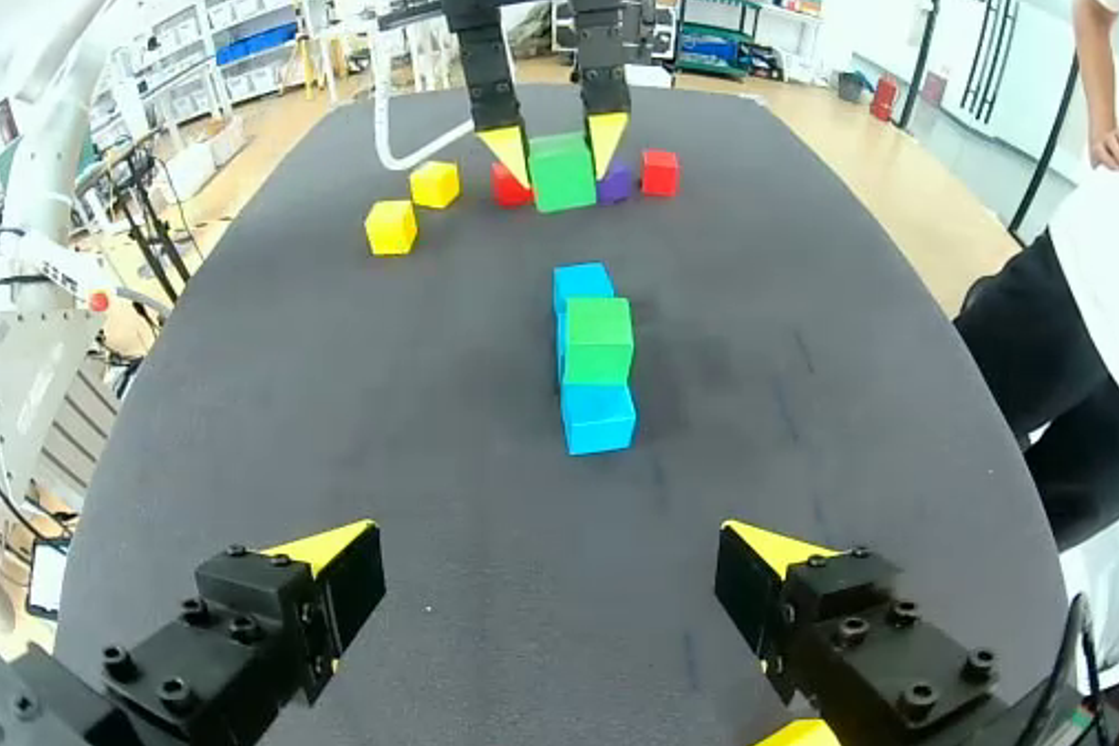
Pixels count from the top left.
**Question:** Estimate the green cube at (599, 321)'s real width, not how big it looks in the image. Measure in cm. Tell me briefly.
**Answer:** I'd estimate 2.9 cm.

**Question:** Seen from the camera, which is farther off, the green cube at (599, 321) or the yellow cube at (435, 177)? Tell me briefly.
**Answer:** The yellow cube is further away.

